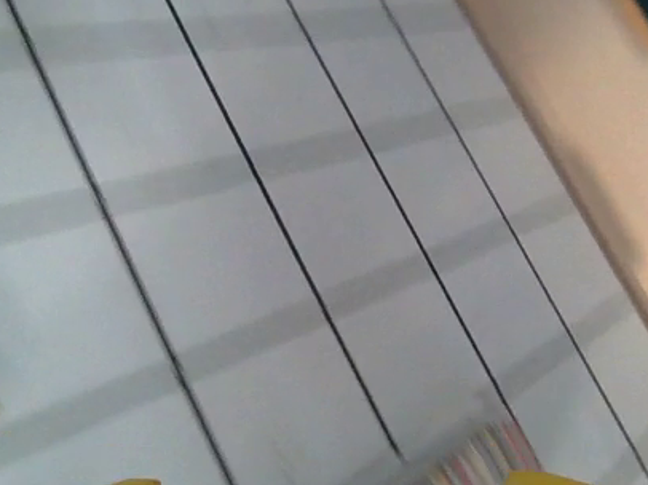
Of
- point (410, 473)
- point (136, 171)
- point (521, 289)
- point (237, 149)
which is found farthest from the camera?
point (521, 289)

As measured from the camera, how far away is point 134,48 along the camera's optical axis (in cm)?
38.7

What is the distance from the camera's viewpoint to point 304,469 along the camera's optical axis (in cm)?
32.7

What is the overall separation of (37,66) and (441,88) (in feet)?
1.022

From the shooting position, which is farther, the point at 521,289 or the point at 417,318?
the point at 521,289

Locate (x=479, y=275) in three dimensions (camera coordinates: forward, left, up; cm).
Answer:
(45.7, -11.2, -2.4)

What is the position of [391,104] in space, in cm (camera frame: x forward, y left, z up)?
(48.6, -5.2, 10.4)

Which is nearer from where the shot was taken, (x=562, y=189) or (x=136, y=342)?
(x=136, y=342)

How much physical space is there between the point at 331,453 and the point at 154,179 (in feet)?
0.595

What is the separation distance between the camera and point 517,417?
418 mm

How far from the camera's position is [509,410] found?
0.416 meters

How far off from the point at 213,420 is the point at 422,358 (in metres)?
0.146

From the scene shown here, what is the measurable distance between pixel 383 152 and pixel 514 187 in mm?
130

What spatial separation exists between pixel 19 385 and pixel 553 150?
0.475m

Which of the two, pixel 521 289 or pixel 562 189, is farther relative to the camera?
pixel 562 189

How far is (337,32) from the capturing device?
48.9 centimetres

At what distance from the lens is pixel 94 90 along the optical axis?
360 mm

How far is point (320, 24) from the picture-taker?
0.483 meters

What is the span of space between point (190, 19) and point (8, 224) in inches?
7.51

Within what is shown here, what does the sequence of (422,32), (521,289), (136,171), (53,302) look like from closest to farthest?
(53,302) → (136,171) → (521,289) → (422,32)

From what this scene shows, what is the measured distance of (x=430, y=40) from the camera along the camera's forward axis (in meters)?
0.546

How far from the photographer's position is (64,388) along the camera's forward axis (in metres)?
0.286

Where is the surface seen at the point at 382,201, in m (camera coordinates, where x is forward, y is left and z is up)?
(0.438, -0.040, 0.028)
